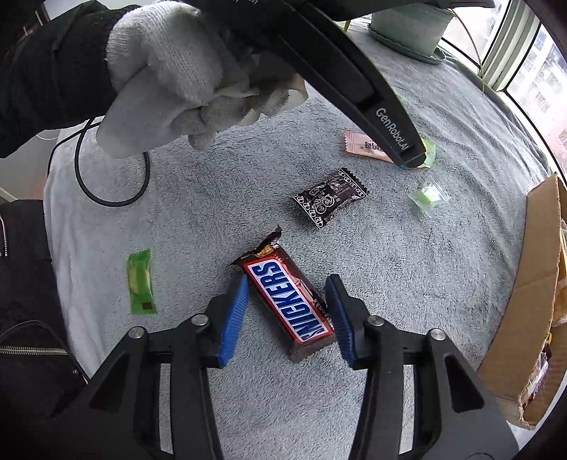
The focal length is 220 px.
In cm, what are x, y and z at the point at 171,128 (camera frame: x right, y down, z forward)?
(-6.2, -5.2, 10.0)

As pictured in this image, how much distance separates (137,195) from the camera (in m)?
0.153

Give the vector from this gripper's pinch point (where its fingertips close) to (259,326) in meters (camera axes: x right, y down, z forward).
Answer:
(-0.016, 0.025, -0.009)

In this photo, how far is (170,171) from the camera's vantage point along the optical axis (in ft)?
0.525

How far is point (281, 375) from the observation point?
0.109m

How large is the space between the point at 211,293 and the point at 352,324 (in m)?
0.089

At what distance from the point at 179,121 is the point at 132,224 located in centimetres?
9.8

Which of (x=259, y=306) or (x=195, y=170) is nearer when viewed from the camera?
(x=259, y=306)

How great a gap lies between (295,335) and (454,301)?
120mm

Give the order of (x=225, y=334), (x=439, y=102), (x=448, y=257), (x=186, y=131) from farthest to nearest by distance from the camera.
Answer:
(x=439, y=102)
(x=448, y=257)
(x=186, y=131)
(x=225, y=334)

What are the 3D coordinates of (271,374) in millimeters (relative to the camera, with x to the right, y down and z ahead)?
(-8, 92, 110)

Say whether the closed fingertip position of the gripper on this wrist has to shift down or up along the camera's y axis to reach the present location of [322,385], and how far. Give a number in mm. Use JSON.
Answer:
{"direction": "down", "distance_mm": 63}

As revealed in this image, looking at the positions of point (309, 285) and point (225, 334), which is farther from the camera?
point (309, 285)

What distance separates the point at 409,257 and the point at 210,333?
12.9 cm

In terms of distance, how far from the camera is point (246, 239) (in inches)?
5.47

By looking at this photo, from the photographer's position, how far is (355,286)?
0.126m

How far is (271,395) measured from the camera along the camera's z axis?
105 millimetres

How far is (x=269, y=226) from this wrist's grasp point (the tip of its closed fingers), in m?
0.038

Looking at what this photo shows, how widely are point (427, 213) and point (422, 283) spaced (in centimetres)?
5.4

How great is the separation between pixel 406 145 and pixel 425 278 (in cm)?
9.9

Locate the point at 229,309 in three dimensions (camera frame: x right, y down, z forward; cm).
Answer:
(-2.4, 3.7, 8.7)

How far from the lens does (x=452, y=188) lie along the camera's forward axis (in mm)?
147

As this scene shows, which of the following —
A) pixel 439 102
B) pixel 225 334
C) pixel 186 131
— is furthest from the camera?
pixel 439 102

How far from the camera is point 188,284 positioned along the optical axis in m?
0.130

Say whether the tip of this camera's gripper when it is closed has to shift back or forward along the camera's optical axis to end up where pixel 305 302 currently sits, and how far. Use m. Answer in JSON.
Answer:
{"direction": "back", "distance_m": 0.021}

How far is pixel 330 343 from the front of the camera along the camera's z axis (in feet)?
0.374

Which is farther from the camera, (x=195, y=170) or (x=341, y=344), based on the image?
(x=195, y=170)
